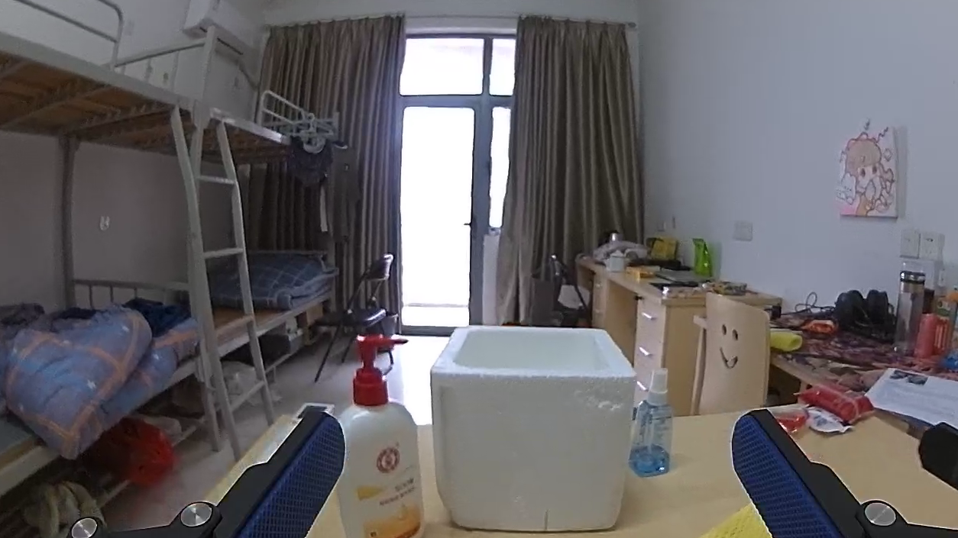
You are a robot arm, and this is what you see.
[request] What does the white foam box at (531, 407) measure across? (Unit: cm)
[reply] 16.6 centimetres
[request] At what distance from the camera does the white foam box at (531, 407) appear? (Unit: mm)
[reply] 372 millimetres
